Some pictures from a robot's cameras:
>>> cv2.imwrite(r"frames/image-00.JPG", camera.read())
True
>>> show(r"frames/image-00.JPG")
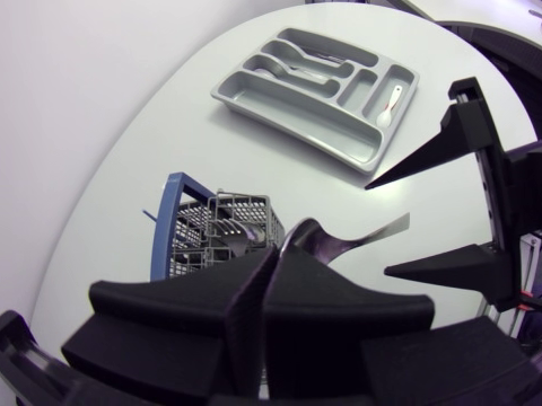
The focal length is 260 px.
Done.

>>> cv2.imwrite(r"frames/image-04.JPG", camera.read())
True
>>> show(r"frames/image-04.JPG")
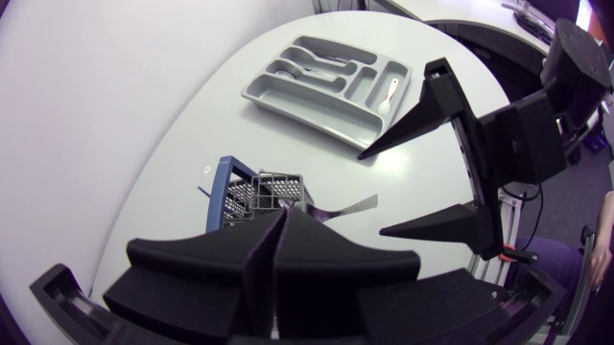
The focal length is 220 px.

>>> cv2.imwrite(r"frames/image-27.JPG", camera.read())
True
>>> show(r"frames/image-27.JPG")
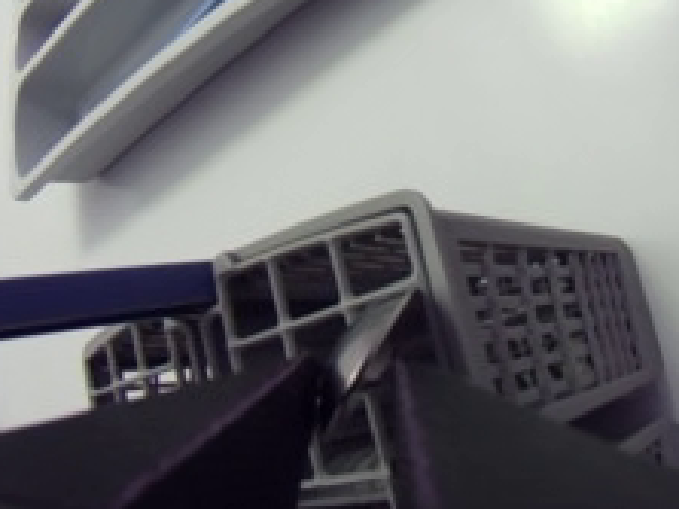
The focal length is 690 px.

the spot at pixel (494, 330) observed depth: 13.4 cm.
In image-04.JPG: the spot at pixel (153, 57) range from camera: 49.9 cm.
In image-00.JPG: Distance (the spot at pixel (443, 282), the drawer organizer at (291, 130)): 34.5 cm.
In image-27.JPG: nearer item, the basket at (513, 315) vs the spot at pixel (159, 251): The basket at (513, 315).
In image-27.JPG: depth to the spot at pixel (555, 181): 23.5 cm.
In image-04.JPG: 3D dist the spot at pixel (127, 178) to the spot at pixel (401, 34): 103.3 cm.
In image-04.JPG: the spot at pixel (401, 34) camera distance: 59.9 cm.
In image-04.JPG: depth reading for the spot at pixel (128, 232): 48.2 cm.
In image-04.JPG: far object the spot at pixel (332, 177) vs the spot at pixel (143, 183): The spot at pixel (143, 183).
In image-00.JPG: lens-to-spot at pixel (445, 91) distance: 43.3 cm.
